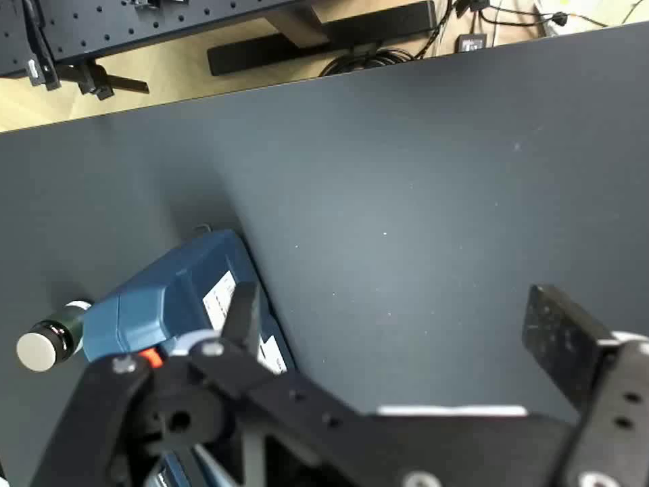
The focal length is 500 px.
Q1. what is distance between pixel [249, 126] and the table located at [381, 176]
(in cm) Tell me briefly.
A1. Best guess: 18.6 cm.

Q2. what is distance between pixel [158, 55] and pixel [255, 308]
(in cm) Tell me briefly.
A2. Best guess: 147.0 cm.

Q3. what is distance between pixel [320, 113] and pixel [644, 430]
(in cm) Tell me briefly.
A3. Best guess: 59.1 cm.

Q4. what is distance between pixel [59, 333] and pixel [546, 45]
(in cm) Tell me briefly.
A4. Best guess: 71.8 cm.

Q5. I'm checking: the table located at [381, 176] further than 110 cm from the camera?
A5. No.

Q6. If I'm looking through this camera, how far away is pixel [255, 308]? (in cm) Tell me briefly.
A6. 13.8 cm.

